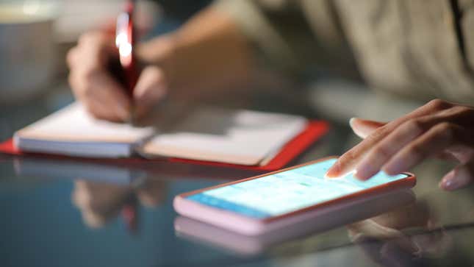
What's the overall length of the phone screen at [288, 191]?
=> 15.0 centimeters.
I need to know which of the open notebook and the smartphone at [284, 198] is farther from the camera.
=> The open notebook.
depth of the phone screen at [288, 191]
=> 68.1 centimeters.
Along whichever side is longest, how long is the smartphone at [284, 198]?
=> 15.9 centimeters.
